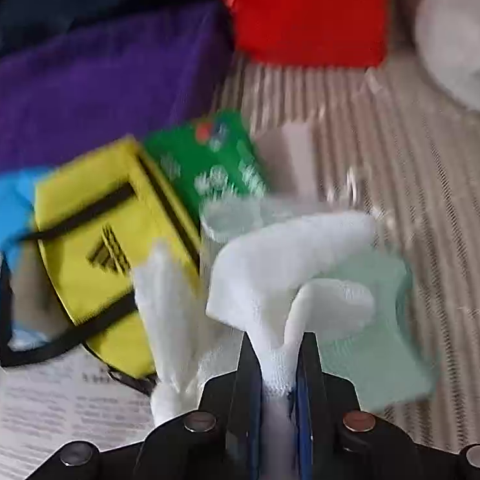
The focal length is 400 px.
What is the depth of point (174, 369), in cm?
12.9
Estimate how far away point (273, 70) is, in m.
0.295
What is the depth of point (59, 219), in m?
0.170
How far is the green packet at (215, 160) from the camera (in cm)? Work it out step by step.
Physical span ≈ 4.8 cm
Endpoints: (169, 182), (252, 144)
Apparent span = √((252 − 169)² + (182 − 144)²) = 91 px
Distance from the camera = focal length × physical span / apparent span = 400 × 4.8 / 91 = 21.1 cm
